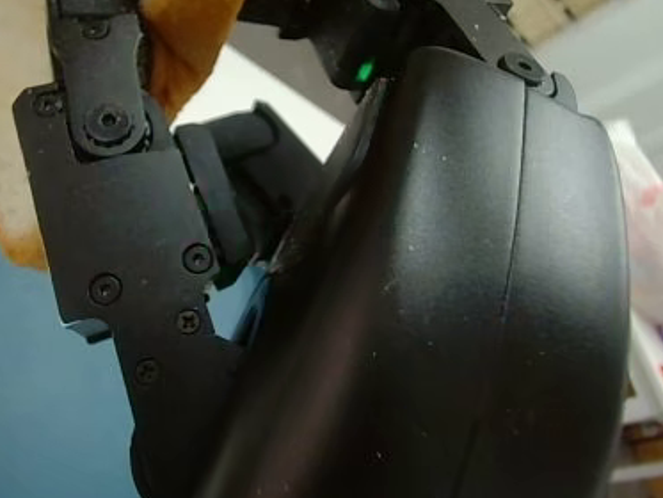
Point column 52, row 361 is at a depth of 10.1 inches.
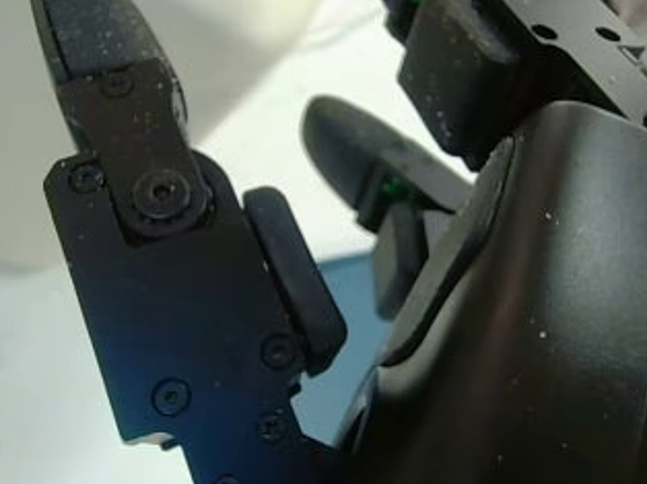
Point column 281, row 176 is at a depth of 15.3 inches.
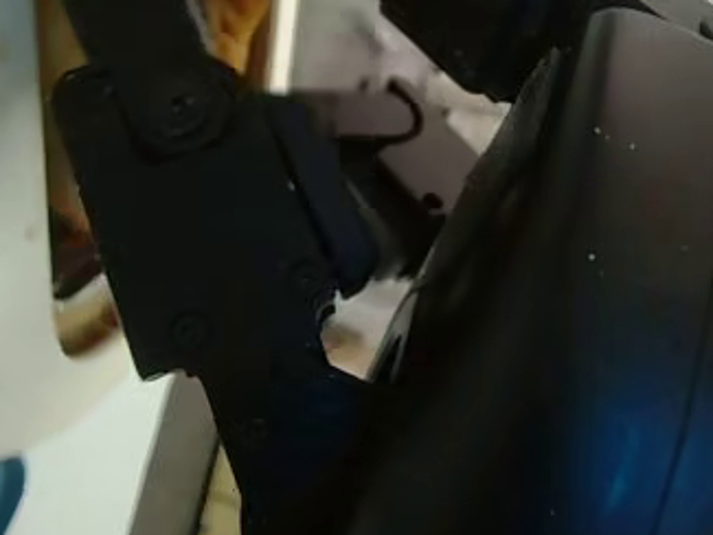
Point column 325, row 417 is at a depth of 2.8 inches.
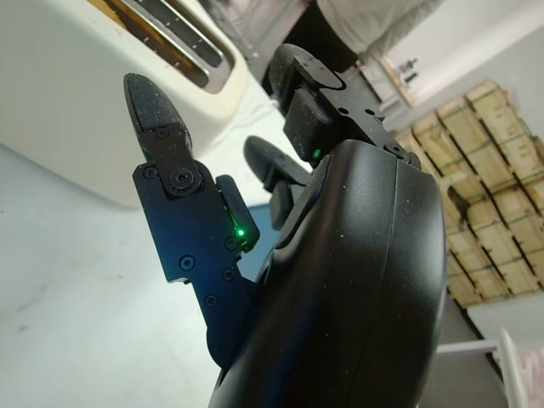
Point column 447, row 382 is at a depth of 87.8 inches.
